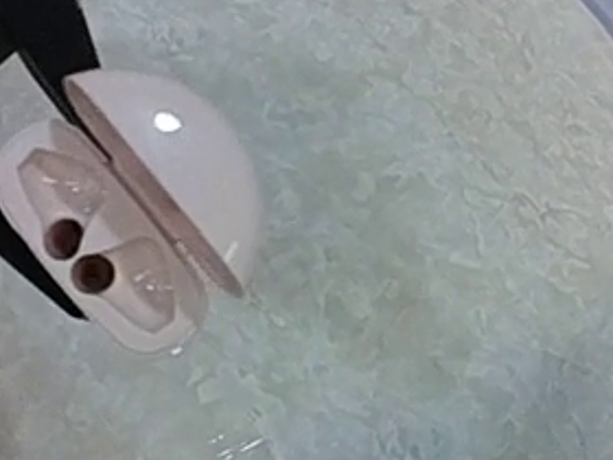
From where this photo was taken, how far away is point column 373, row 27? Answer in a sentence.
Point column 373, row 27 sits 24.2 in from the camera.
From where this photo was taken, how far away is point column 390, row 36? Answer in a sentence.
Point column 390, row 36 sits 24.1 in from the camera.
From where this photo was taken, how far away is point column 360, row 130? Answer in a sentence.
Point column 360, row 130 sits 22.0 in from the camera.
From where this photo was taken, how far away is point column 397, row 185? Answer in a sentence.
Point column 397, row 185 sits 21.3 in from the camera.
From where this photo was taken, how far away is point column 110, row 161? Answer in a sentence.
Point column 110, row 161 sits 5.1 in from the camera.
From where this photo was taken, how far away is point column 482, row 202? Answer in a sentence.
Point column 482, row 202 sits 21.7 in from the camera.
